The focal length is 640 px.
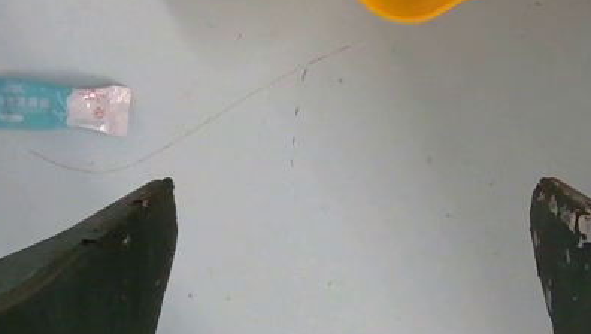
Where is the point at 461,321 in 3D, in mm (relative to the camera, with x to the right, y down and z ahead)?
(94, 86, 360)

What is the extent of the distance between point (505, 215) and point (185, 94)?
18.3 centimetres

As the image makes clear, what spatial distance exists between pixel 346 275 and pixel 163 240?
0.22 metres

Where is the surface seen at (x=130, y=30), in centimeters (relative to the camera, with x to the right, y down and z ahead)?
(-8.0, -6.8, 32.0)

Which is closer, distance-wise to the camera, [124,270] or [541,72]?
[124,270]

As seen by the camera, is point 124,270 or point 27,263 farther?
point 124,270

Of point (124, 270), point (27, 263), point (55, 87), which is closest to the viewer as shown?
point (27, 263)

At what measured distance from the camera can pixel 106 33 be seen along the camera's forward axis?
32.0 cm

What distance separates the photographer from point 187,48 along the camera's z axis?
1.060 feet

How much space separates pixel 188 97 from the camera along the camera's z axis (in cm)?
32.8

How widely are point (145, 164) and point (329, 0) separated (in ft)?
0.41

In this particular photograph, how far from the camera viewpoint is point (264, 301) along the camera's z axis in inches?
13.82

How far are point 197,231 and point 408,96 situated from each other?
130 mm

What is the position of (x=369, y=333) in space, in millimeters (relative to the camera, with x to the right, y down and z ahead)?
(41, 90, 358)

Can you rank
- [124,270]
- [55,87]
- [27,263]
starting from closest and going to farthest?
[27,263]
[124,270]
[55,87]

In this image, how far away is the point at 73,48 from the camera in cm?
32.0

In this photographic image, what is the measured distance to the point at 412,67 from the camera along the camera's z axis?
0.33 m

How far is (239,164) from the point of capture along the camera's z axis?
0.34m

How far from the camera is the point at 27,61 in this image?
32.1cm

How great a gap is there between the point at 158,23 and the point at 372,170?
13.2 cm

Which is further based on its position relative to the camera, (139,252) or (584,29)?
(584,29)

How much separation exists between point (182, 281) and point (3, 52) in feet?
0.47

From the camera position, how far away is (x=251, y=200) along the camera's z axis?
340 millimetres
